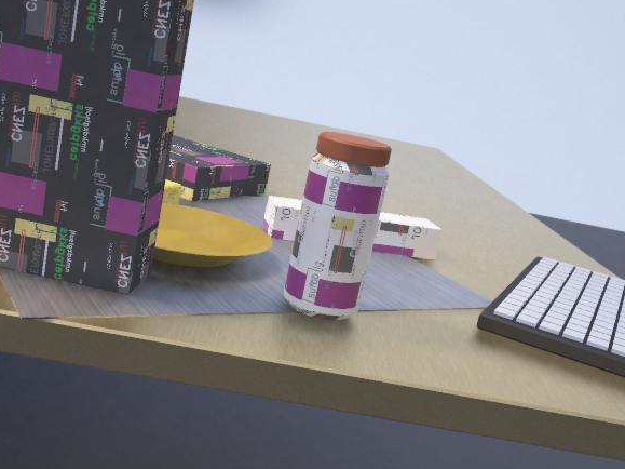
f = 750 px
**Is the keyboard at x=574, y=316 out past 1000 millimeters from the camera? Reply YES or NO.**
NO

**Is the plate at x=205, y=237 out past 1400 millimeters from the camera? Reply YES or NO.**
NO

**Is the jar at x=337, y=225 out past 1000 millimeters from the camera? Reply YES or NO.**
NO

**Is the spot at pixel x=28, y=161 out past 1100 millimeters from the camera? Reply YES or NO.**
NO

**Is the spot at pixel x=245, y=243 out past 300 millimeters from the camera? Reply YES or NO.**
YES

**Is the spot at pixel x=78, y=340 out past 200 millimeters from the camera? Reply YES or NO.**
YES

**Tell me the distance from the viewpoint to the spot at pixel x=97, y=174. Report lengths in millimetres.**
514 millimeters

